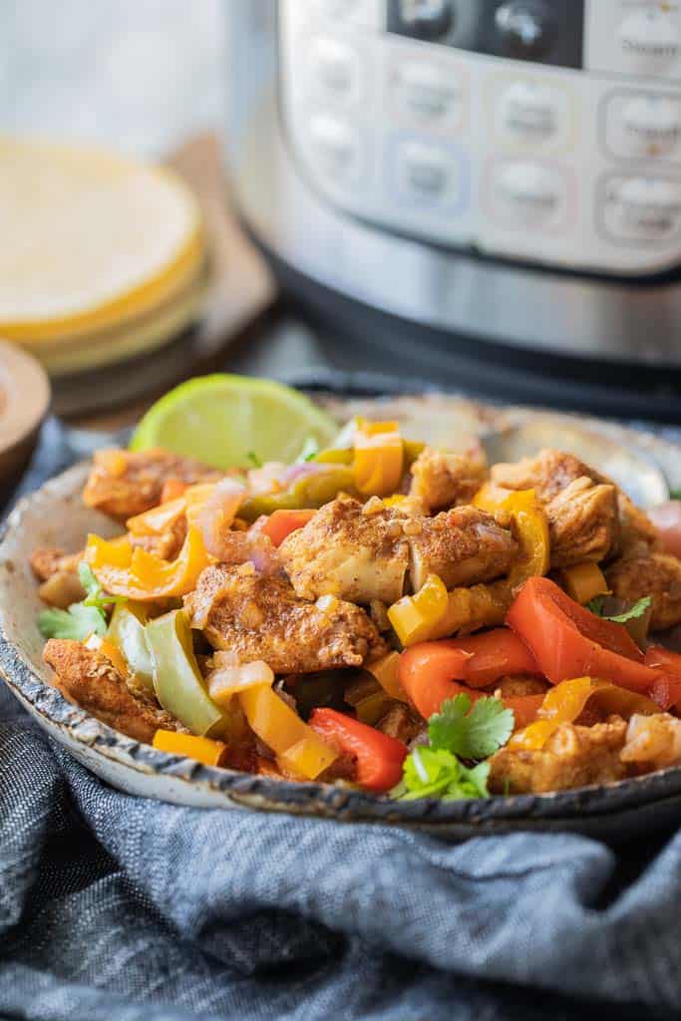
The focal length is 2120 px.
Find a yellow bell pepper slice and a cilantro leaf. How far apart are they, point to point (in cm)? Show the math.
Yellow bell pepper slice: at (573, 706), depth ~ 47.4 cm
Cilantro leaf: at (440, 777), depth ~ 45.8 cm
Offset in the image plane ~ 3.4 cm
Depth offset = 47.4 - 45.8 = 1.6 cm
Distance = sqrt(offset in the image plane**2 + depth offset**2) = sqrt(3.4**2 + 1.6**2) = 3.8 cm
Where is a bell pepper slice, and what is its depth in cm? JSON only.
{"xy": [576, 639], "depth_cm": 47.8}
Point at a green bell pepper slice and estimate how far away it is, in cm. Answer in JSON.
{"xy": [179, 674], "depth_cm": 48.7}
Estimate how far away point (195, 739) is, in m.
0.478
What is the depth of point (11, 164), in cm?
81.4
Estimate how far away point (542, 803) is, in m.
0.446
